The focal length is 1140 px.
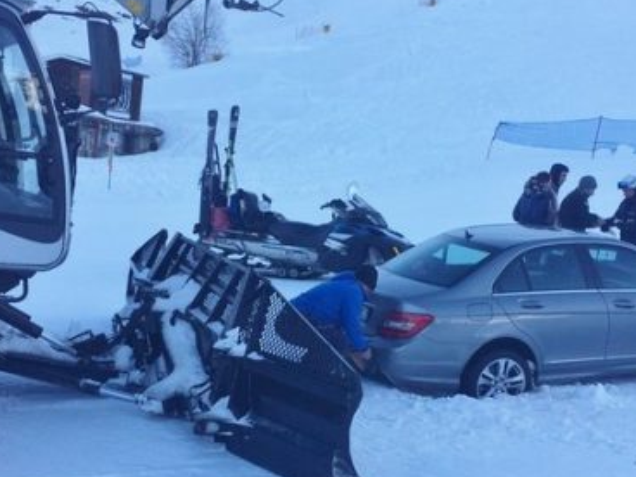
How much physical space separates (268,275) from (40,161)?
8.21 metres

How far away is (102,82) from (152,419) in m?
2.45

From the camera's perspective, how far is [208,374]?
798cm

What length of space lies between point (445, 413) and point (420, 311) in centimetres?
87

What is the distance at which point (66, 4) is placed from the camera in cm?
4389

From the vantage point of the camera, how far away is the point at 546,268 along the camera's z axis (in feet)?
31.4

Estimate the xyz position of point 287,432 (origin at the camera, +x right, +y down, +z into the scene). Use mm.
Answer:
(-187, 1202, 7040)

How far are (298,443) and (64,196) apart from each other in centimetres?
223

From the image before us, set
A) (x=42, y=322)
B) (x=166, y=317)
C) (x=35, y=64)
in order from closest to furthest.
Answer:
(x=35, y=64) → (x=166, y=317) → (x=42, y=322)

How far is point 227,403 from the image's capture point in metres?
7.48

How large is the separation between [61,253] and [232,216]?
8.08 metres

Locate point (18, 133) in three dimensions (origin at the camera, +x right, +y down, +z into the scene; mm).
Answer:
(-1925, -671, 7347)

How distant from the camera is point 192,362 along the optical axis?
815cm

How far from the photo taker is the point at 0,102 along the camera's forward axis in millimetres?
7276

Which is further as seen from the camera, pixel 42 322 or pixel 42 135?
pixel 42 322

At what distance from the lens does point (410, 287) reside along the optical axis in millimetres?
9376

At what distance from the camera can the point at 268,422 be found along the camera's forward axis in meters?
7.24

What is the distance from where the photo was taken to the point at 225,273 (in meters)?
8.66

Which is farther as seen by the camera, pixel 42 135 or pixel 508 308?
pixel 508 308

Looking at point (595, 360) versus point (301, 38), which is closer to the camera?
point (595, 360)

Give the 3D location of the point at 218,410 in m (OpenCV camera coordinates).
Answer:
(-0.65, 1.13, 7.48)

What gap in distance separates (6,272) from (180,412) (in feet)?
5.06

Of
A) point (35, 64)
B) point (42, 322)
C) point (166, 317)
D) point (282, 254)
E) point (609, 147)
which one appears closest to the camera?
point (35, 64)
